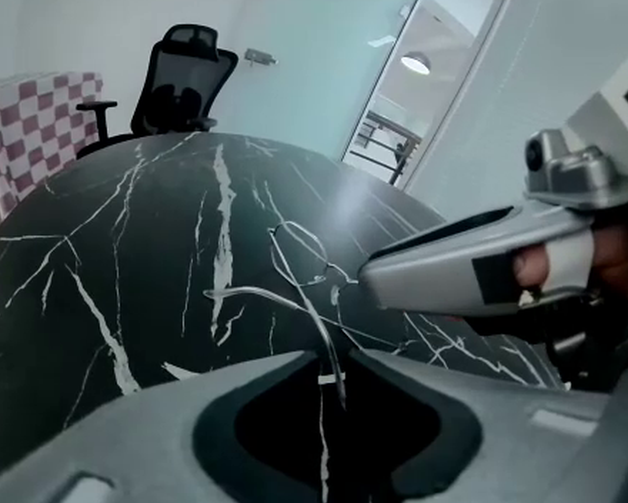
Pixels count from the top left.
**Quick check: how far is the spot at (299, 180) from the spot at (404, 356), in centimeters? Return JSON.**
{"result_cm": 31.3}

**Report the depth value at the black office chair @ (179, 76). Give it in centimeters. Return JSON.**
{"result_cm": 89.0}

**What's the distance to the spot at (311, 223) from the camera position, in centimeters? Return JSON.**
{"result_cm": 26.6}

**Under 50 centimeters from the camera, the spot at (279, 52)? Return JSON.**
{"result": false}

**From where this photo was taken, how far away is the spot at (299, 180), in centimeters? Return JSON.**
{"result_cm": 36.6}

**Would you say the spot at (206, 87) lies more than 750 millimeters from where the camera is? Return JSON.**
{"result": true}

